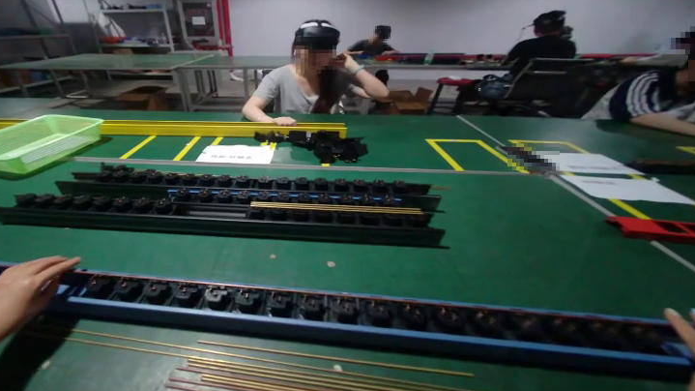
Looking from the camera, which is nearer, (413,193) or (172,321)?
(172,321)

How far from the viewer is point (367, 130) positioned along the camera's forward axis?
1.046 m

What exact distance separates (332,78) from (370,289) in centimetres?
107.3

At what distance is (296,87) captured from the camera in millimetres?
1171

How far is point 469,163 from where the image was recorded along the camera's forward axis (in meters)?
0.920

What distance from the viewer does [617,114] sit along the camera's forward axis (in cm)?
140.4

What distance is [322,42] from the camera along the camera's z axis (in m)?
0.941

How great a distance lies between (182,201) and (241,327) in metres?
0.317

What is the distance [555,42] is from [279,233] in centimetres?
260.8

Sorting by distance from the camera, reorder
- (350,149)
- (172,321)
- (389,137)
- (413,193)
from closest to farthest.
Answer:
(172,321) < (413,193) < (350,149) < (389,137)

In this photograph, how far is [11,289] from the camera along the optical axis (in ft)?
0.989

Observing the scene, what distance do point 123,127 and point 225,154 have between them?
1.210 ft

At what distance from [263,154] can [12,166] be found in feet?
2.132

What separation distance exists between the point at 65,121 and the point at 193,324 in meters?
0.961

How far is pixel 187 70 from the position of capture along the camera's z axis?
7.327ft

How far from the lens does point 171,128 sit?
32.79 inches

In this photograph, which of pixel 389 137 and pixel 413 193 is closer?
pixel 413 193

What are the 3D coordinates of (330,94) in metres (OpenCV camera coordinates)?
(-0.066, -0.565, 1.236)

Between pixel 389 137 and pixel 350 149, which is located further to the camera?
pixel 389 137

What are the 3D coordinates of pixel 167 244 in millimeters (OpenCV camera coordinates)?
(-320, 121, 509)

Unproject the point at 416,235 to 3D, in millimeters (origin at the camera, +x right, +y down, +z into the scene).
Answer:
(113, 88, 595)

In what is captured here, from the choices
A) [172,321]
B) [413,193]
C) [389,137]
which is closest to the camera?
[172,321]

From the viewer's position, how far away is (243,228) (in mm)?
521
